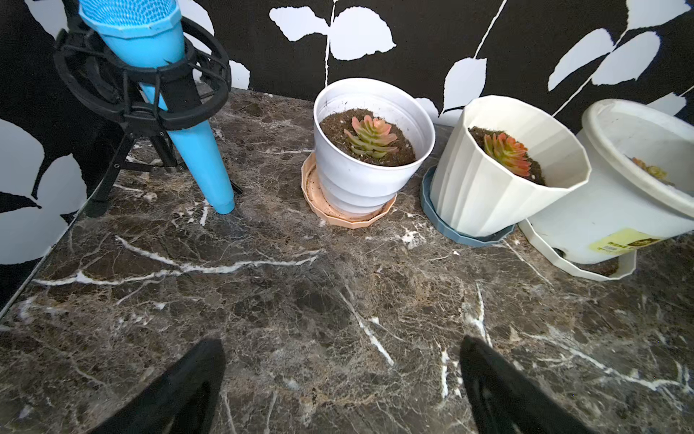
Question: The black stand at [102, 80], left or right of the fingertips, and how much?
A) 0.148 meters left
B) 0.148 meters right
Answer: A) 0.148 meters left

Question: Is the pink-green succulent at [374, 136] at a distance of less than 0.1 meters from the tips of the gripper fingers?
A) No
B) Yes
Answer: A) No

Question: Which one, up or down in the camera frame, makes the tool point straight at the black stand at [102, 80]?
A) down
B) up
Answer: B) up

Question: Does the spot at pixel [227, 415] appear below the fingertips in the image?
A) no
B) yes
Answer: B) yes

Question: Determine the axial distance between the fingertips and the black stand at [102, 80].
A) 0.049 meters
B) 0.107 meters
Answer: B) 0.107 meters

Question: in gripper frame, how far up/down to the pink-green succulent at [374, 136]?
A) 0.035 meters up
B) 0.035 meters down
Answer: A) 0.035 meters up

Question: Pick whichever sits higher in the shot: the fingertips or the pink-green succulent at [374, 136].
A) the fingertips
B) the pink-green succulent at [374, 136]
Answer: B) the pink-green succulent at [374, 136]

